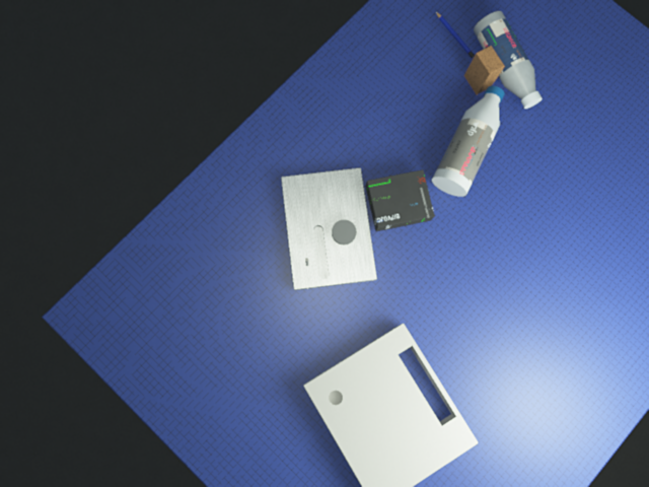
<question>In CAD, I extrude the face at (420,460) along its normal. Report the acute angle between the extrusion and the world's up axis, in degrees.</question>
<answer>0</answer>
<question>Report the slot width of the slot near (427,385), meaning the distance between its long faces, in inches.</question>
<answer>1</answer>
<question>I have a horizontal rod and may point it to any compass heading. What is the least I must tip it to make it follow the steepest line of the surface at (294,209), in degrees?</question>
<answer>0</answer>
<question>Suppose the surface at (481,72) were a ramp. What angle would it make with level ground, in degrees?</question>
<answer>90</answer>
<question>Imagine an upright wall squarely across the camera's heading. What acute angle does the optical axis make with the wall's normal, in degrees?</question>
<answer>79</answer>
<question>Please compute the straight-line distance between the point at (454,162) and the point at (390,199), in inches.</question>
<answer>4</answer>
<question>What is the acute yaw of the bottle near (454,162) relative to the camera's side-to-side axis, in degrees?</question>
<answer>63</answer>
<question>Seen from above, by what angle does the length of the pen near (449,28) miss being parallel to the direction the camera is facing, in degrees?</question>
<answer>41</answer>
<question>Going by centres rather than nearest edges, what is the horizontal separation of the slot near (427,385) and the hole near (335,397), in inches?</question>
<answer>5</answer>
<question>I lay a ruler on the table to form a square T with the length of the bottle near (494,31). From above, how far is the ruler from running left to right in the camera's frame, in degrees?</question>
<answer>29</answer>
